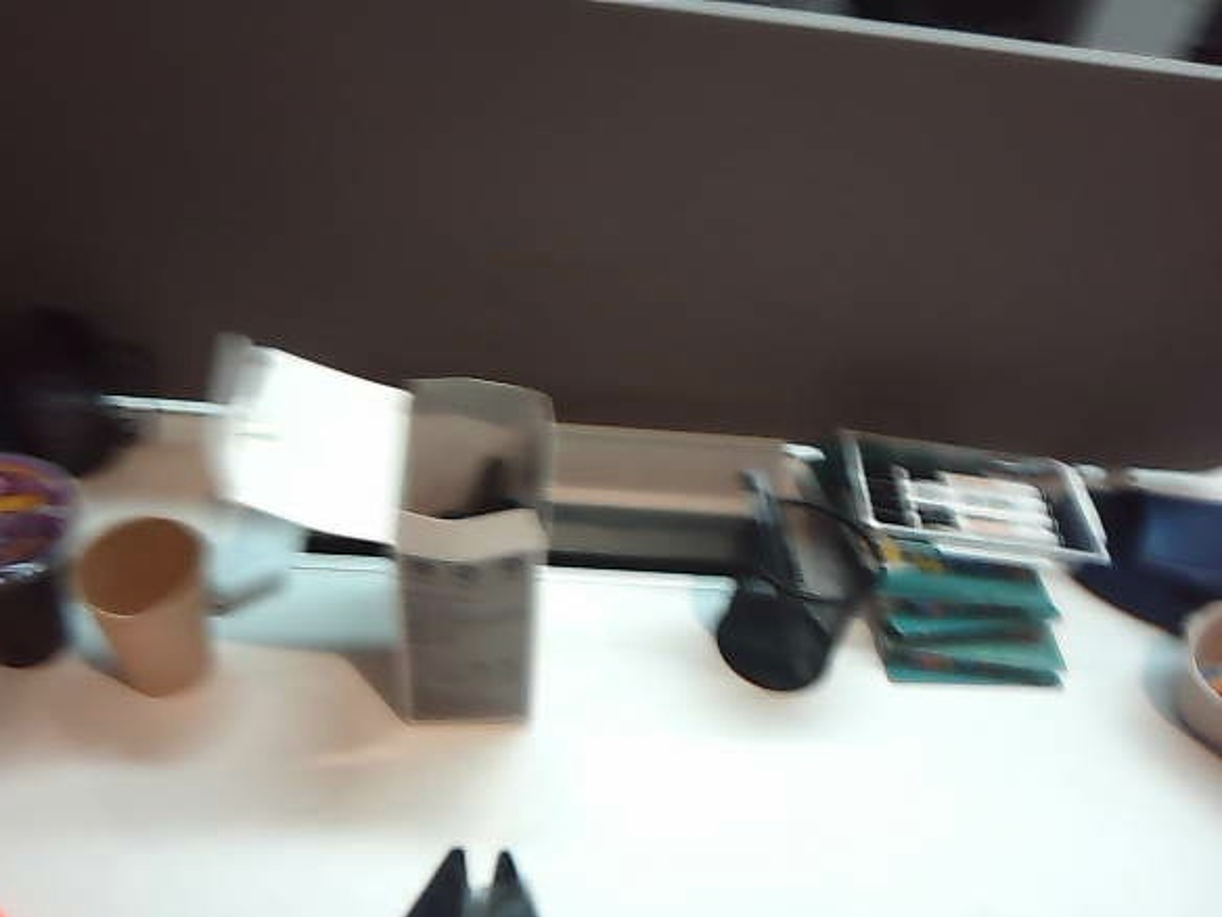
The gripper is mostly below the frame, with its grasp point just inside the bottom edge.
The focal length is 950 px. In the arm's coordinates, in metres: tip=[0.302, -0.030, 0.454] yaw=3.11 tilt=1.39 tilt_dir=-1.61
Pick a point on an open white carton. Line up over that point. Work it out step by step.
Open white carton: pixel (471, 555)
Going straight down, the gripper lands: below the image
Gap right in the image ≈ -0.026 m
Gap up in the image ≈ 0.308 m
Image right, in the arm's axes = (cos(yaw), sin(yaw)) = (cos(3.11), sin(3.11)) = (-1.000, 0.032)
Image up, in the arm's axes = (-sin(yaw), cos(yaw)) = (-0.032, -1.000)
Move = gap right × image right + gap up × image up = -0.026 × (-1.000, 0.032) + 0.308 × (-0.032, -1.000) = (0.016, -0.309) m
Goal = tip + move = (0.302, -0.030) + (0.016, -0.309) = (0.318, -0.339) m
Distance to move = √(0.016² + (-0.309)²) = 0.309 m
Lined up before the move (within 0.02 m)? 0.309 ≥ 0.02, so no
